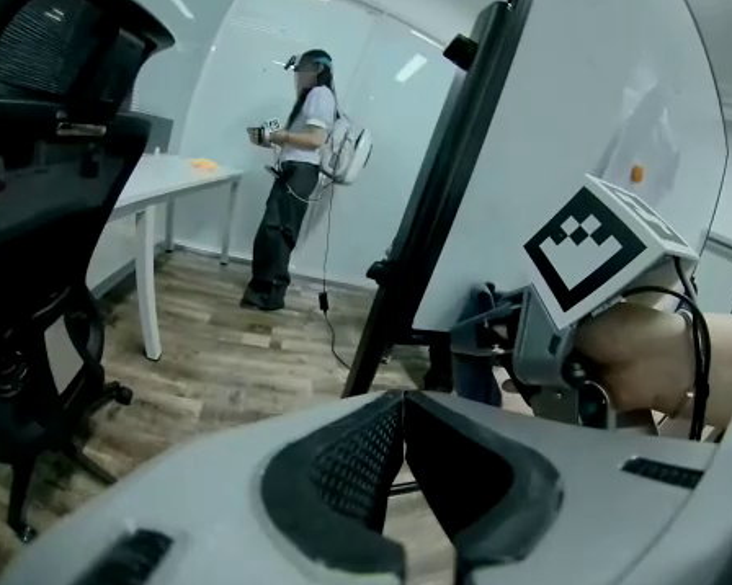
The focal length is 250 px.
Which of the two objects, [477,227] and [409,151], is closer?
[477,227]

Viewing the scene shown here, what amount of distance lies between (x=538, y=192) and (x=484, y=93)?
0.387 ft

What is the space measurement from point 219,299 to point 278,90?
5.084 feet

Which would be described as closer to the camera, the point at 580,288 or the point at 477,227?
the point at 580,288

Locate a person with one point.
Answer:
[298,182]

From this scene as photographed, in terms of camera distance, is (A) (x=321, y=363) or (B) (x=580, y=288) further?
(A) (x=321, y=363)

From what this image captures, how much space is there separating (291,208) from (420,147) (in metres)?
1.257

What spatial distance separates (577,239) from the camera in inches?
3.83

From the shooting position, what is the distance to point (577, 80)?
0.487ft

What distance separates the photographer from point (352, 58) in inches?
57.30

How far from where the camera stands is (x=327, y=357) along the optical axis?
4.636 feet

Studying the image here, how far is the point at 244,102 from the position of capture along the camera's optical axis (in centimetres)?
147.5

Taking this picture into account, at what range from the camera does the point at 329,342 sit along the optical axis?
60.04 inches

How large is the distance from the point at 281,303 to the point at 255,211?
792 millimetres

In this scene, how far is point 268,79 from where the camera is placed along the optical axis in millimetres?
1423

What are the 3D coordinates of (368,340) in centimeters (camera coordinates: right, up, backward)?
(0.2, -5.1, -25.9)

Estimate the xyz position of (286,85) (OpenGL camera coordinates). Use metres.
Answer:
(-0.638, 1.508, -1.466)

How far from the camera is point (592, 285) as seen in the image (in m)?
0.088
